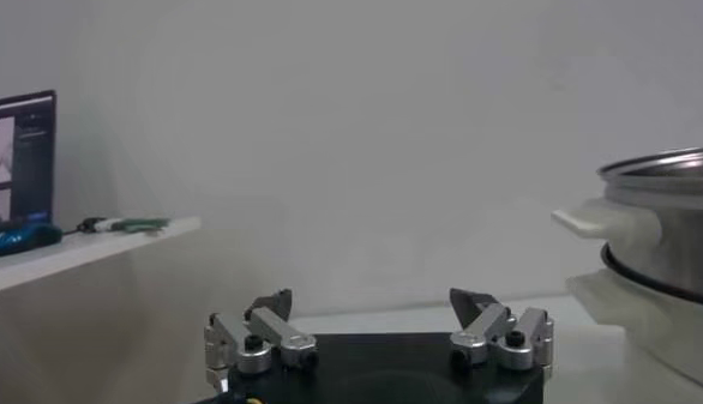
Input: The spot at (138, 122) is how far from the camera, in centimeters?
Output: The spot at (138, 122) sits about 72.0 cm away.
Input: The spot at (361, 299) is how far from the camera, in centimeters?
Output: The spot at (361, 299) sits about 69.0 cm away.
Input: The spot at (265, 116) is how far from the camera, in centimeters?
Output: The spot at (265, 116) sits about 67.7 cm away.
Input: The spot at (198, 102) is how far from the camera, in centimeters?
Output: The spot at (198, 102) sits about 69.5 cm away.
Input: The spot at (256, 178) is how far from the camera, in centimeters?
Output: The spot at (256, 178) sits about 69.4 cm away.
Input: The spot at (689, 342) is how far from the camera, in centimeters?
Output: The spot at (689, 342) sits about 23.6 cm away.
